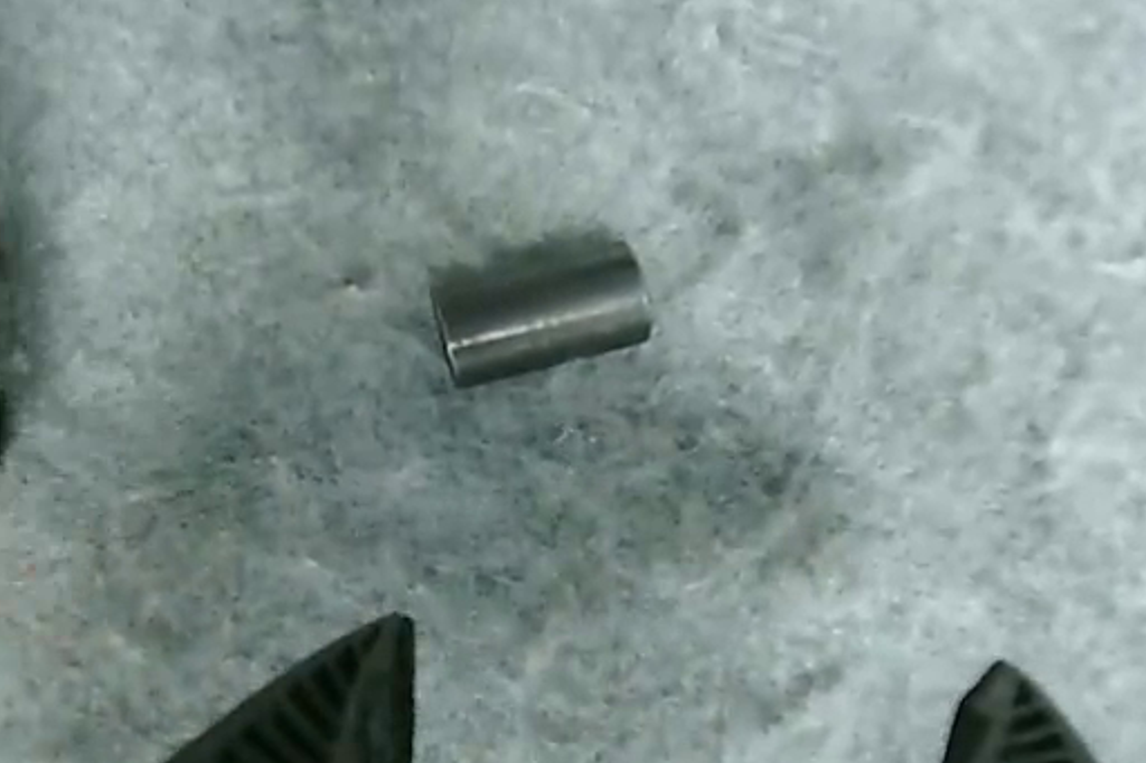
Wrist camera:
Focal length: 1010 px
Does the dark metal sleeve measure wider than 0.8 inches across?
yes
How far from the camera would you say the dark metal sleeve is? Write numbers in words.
six inches
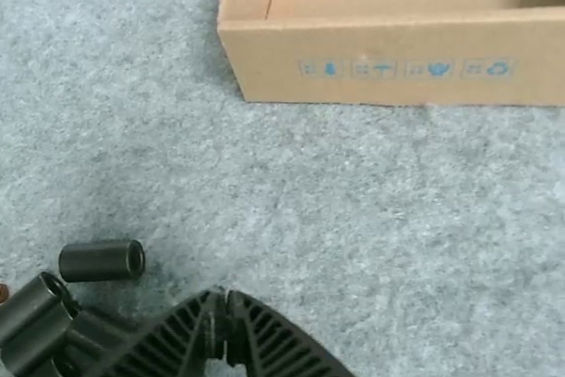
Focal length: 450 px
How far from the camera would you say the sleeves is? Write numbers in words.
eight inches
